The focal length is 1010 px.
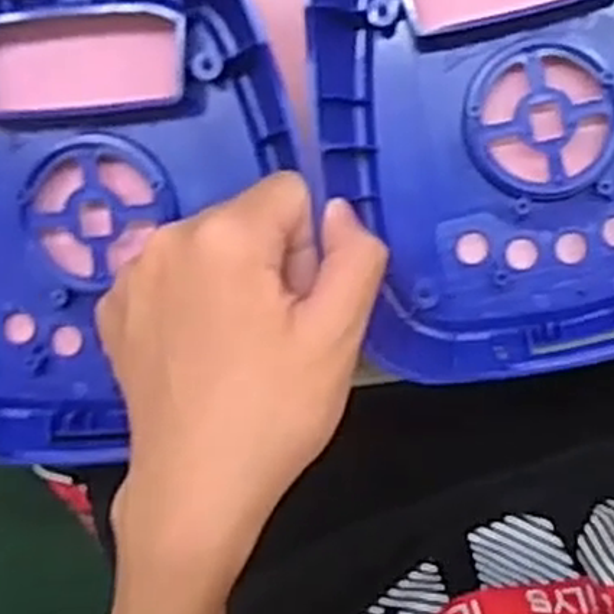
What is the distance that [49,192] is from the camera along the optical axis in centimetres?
37.5

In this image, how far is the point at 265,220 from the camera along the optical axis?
1.040 ft

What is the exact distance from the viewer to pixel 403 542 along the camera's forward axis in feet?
1.701

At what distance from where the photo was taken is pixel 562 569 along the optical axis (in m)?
0.489

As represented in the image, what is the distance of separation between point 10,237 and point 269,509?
14.5cm

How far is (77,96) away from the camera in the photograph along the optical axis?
38.3cm

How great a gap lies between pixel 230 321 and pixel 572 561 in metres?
0.266

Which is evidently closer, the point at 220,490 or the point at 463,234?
the point at 220,490

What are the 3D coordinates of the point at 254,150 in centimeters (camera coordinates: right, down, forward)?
(-1.9, -5.7, 37.1)

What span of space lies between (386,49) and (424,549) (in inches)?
10.47

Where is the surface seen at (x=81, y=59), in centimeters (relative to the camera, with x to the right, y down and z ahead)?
(-8.2, -9.1, 38.1)

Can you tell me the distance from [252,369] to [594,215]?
14.1 centimetres

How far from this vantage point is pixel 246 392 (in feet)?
1.016

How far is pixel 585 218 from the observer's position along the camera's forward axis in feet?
1.182

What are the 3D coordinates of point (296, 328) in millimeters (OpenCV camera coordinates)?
(-3, 7, 315)

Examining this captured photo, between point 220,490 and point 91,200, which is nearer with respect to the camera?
point 220,490

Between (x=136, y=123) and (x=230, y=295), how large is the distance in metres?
0.097

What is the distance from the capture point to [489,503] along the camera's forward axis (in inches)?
20.17

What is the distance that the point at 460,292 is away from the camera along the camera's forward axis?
1.204 ft

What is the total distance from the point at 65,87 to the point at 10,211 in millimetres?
51
